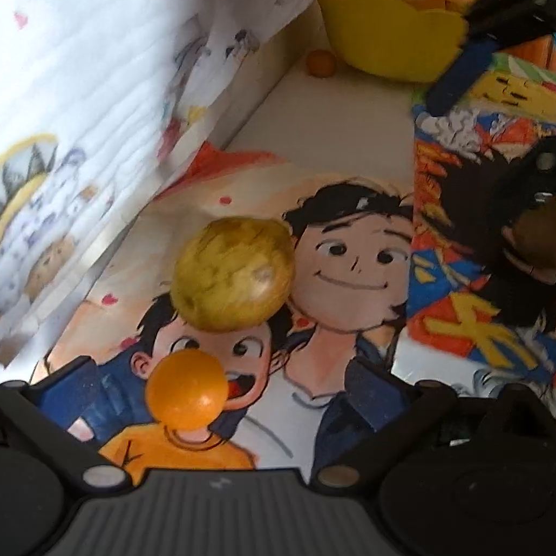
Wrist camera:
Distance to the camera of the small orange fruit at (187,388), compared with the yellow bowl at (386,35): closer.
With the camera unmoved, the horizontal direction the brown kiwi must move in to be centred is left.
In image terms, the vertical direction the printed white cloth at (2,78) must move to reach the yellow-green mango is down.
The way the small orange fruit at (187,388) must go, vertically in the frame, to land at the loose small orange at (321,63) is up.
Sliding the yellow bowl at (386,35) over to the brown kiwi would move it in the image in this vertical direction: down.
